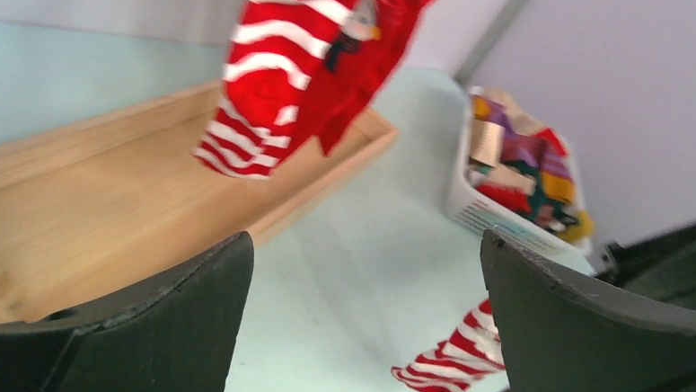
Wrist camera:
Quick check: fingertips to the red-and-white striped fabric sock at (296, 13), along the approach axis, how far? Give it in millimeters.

190

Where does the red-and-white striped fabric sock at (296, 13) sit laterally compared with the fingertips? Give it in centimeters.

5.0 left

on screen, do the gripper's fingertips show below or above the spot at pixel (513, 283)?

above

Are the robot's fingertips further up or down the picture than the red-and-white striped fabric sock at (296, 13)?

down

